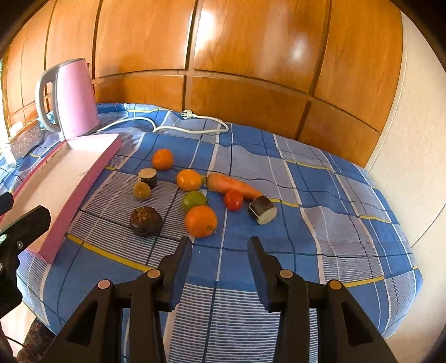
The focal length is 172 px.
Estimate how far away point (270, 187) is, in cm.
30.6
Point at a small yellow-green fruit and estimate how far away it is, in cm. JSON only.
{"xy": [142, 190], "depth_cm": 22.6}
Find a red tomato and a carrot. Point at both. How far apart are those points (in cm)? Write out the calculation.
Red tomato: pixel (234, 200), depth ~ 24.3 cm
Carrot: pixel (233, 185), depth ~ 26.0 cm
Gap in the image plane ~ 2.1 cm
Depth gap = 26.0 - 24.3 = 1.7 cm
Distance = sqrt(gap in the image plane**2 + depth gap**2) = sqrt(2.1**2 + 1.7**2) = 2.7 cm
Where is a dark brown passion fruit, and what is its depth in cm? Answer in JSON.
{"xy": [145, 221], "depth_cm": 18.5}
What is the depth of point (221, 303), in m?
0.146
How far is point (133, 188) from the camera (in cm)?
23.0
